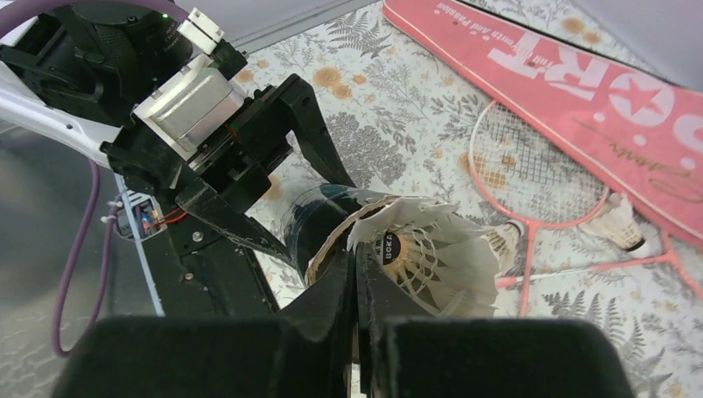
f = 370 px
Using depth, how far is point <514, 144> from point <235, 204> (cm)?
42.2 centimeters

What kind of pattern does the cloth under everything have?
It has grey fern and leaf prints with scattered orange-tan flowers on a pale background.

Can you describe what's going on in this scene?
A black robot gripper is on the left, with its fingers around a dark, open-ended tube that has torn white material at its mouth. Around it on a patterned cloth are a badminton racket, shuttlecocks and a long pinkish-red bag. More black gripper fingers show at the bottom edge of the view.

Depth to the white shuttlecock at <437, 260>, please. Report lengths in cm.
16.4 centimeters

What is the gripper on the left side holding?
A dark, open-ended tube

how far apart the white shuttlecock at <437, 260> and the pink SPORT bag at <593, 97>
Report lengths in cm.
54.1 centimeters

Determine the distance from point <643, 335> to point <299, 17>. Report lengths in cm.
74.2 centimeters

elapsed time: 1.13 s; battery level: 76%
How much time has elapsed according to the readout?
1.13 s

